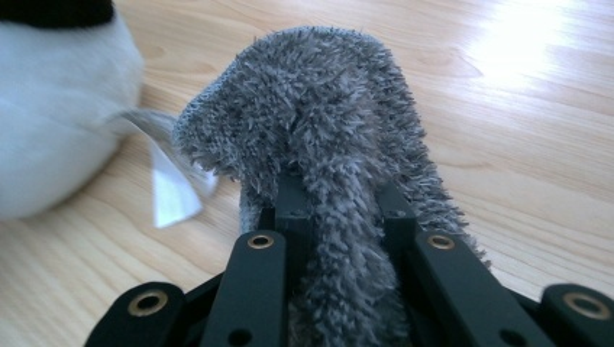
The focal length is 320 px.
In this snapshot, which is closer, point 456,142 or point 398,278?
point 398,278

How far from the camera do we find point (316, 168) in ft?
0.28

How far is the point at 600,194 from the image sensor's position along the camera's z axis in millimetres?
149

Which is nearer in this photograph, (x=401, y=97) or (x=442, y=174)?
(x=401, y=97)

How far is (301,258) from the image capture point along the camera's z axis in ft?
0.25

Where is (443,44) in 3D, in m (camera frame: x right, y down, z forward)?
(0.091, -0.085, 0.207)

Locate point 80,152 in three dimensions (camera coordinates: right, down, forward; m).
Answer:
(-0.117, -0.011, 0.162)

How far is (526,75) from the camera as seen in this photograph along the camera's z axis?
0.19 metres

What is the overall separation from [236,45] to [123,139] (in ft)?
0.34

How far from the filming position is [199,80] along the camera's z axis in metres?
0.22

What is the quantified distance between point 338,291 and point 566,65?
20.9cm

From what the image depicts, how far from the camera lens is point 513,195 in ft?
0.50

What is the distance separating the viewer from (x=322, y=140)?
8.9 cm

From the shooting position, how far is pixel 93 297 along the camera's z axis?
0.499 feet

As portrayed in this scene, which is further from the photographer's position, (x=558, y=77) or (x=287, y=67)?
(x=558, y=77)

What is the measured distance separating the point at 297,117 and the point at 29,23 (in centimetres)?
12.4

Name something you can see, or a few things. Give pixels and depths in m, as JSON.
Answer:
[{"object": "grey fuzzy cloth", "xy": [326, 145], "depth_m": 0.088}]

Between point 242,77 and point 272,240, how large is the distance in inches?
2.46
